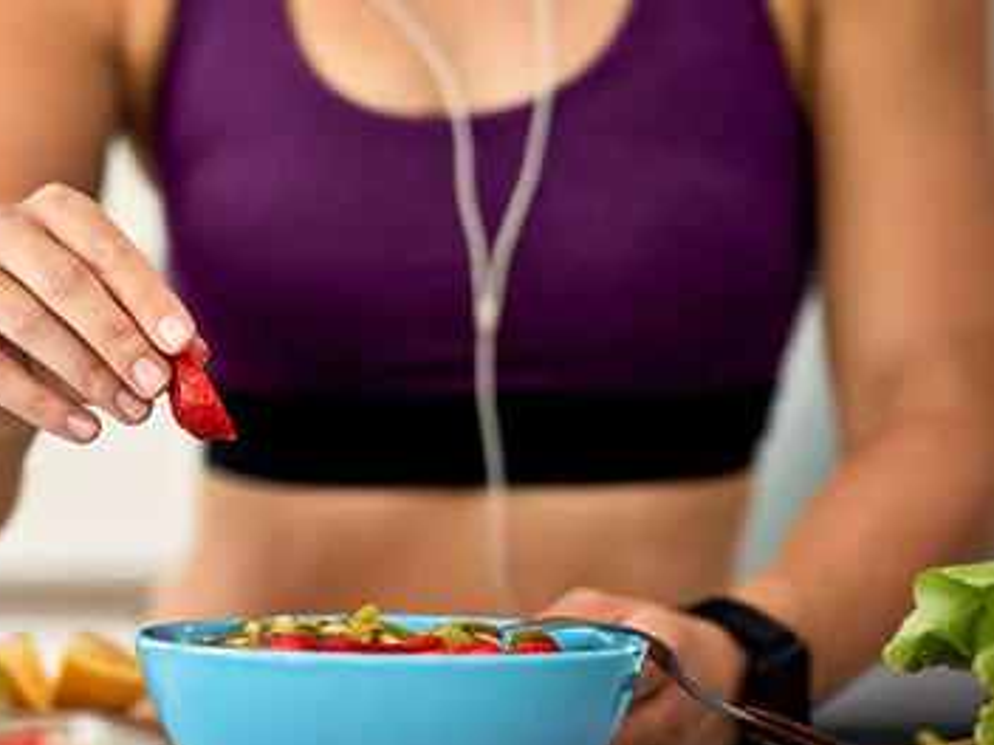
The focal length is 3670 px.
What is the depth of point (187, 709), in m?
1.154
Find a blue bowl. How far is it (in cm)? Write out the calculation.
Location: (385, 735)
Edge pixels: (170, 735), (617, 729)
Size in pixels = sqrt((617 - 170)^2 + (735 - 729)^2) = 447 px
Real size: about 13.7 cm
Depth = focal length * real size / size in pixels = 3670 * 13.7 / 447 = 112.5 cm
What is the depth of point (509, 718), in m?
1.119
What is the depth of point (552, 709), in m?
1.126
